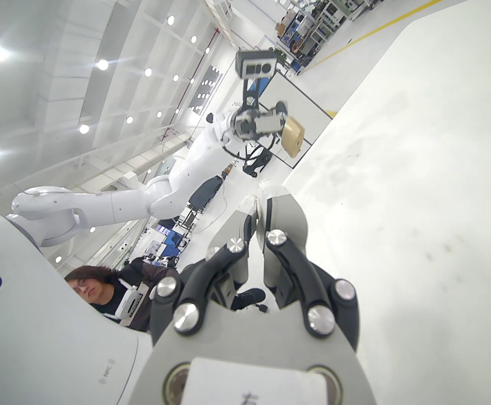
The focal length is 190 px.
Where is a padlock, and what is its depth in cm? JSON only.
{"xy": [292, 135], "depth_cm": 22.5}
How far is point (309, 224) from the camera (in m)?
0.363
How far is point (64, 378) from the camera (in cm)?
24.4
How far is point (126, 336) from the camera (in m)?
0.364
